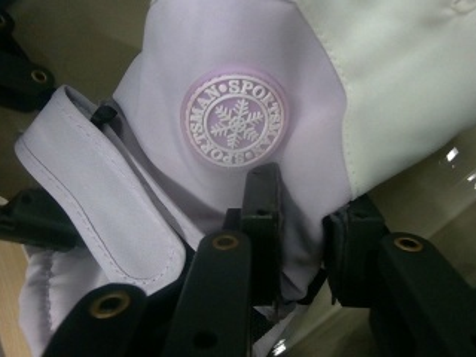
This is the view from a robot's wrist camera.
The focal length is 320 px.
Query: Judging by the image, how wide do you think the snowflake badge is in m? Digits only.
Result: 0.026
